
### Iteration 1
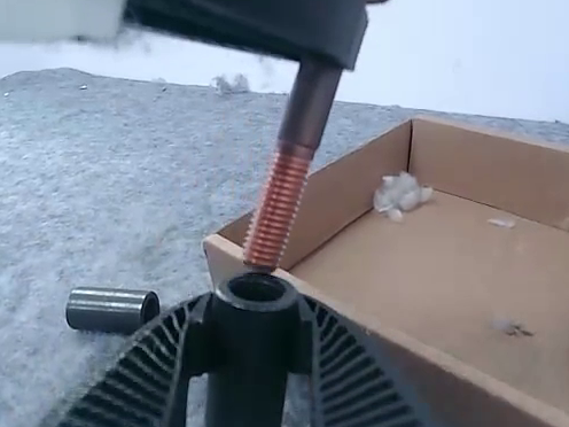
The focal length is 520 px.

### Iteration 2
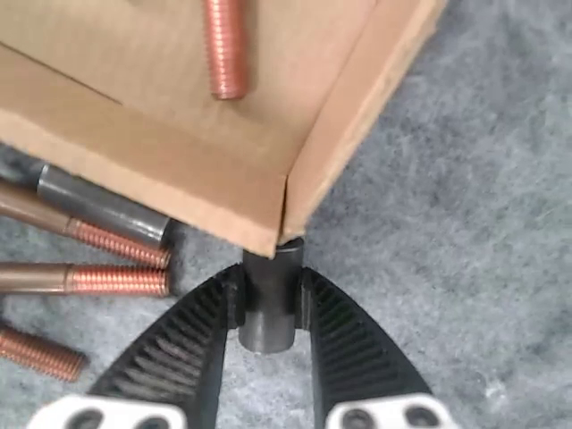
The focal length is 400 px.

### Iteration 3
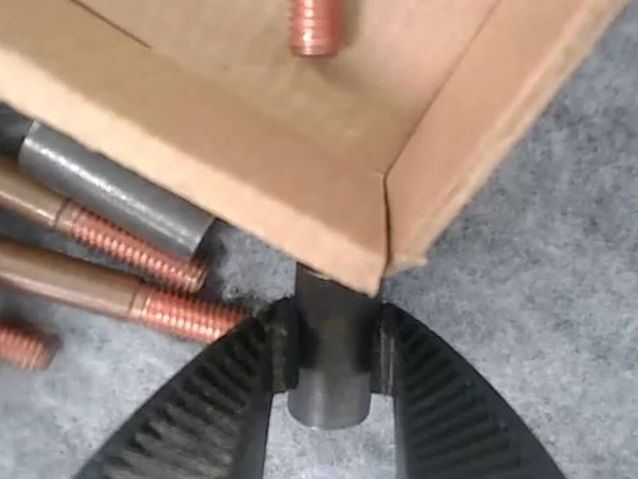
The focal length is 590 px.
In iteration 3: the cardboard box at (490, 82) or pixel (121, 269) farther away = pixel (121, 269)
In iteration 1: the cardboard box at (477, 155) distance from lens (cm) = 25.7
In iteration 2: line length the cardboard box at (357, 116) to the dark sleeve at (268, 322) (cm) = 7.0
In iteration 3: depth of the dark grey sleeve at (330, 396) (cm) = 12.4
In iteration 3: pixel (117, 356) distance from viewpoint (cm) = 14.2
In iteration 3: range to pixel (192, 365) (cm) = 10.5
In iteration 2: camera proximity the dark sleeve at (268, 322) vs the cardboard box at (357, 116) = cardboard box
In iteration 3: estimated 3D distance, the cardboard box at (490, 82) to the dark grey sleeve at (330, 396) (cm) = 7.1
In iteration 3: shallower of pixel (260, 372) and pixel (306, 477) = pixel (260, 372)
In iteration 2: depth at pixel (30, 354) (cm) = 14.0
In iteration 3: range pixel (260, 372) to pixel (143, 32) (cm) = 6.8
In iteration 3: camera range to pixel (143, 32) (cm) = 11.5
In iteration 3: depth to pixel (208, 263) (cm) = 13.3
